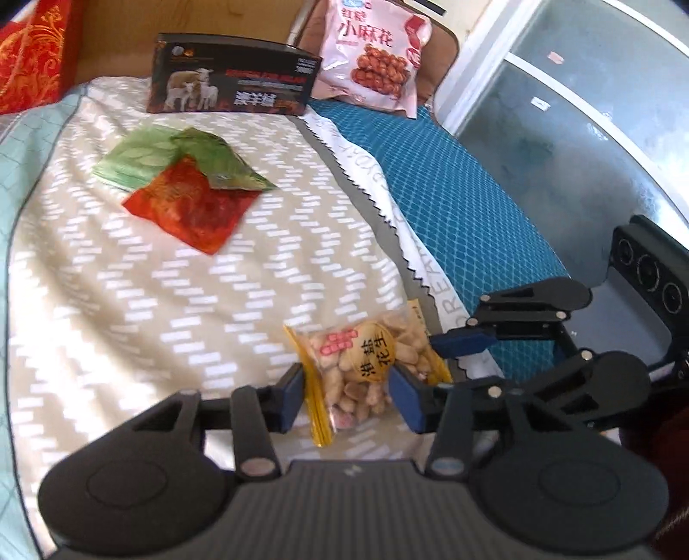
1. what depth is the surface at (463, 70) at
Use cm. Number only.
57.5
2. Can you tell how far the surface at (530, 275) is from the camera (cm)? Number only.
34.5
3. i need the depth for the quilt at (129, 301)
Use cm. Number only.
13.8
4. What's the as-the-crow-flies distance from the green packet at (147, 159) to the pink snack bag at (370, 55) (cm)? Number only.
40.0
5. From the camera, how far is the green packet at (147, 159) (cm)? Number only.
17.6
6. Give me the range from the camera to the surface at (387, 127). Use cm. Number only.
43.2
